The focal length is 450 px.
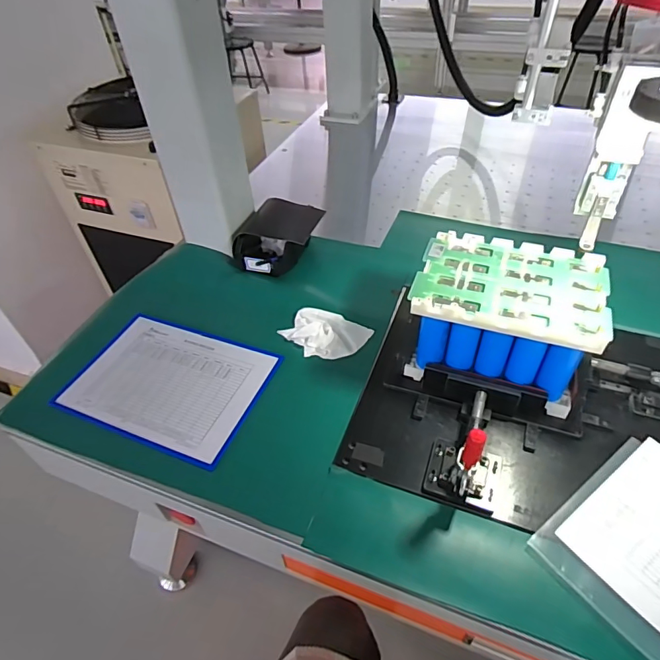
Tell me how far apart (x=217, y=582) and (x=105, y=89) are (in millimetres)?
1420

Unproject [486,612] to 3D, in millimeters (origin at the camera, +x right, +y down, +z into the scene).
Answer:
(177, 321, 516)

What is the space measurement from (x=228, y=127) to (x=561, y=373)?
68.2 centimetres

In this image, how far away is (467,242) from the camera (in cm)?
69.1

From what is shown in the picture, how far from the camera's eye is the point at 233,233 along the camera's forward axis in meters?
0.903

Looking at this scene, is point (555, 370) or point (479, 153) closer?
point (555, 370)

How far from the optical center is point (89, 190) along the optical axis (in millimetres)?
1292

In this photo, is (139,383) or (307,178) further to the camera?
(307,178)

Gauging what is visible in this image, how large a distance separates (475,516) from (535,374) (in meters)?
0.209

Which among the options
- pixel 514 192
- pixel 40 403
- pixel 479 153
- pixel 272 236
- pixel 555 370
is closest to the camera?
pixel 555 370

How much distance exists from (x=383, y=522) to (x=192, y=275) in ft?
1.897

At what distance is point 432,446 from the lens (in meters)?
0.622

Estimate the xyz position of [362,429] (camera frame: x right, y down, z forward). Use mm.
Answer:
(47, 143, 653)

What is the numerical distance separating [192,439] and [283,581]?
0.804 m

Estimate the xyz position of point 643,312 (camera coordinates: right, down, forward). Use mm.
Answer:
(557, -31, 808)

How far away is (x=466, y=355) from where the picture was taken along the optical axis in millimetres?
653

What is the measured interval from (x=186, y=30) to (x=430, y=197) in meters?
0.633

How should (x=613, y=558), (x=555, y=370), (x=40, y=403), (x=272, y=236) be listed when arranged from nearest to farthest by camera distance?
(x=613, y=558) → (x=555, y=370) → (x=40, y=403) → (x=272, y=236)

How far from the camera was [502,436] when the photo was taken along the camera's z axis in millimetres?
637

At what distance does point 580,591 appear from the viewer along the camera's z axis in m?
0.494

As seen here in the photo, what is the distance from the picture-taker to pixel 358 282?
3.005 ft

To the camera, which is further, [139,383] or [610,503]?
[139,383]

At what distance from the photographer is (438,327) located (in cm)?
63.4
